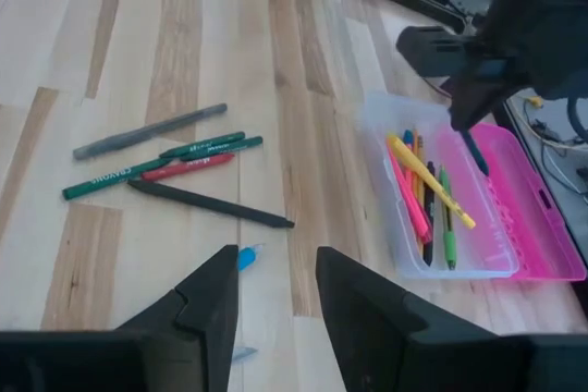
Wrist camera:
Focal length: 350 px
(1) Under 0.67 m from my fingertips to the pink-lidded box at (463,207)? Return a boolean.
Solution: true
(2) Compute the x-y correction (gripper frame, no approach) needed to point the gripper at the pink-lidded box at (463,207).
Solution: 0.239 m right, 0.097 m down
